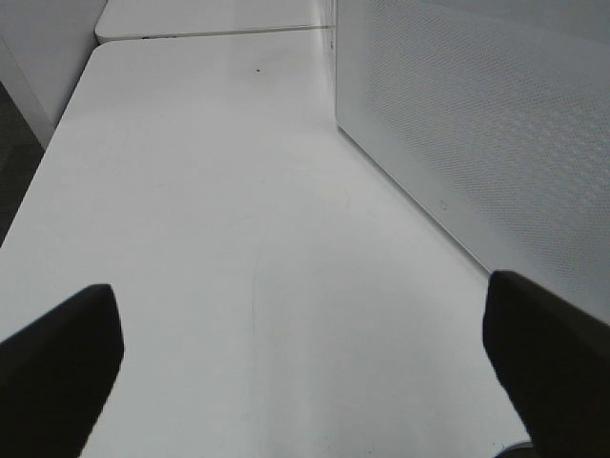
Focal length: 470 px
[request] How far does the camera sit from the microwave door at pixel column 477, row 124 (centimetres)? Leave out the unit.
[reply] 34.5
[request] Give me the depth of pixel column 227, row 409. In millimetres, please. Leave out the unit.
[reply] 349
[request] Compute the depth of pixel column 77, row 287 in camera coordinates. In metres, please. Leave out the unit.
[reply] 0.428
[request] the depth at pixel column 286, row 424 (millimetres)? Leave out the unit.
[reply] 340
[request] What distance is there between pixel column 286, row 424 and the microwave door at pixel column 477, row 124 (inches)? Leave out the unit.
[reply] 10.1
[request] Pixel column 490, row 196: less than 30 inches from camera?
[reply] yes
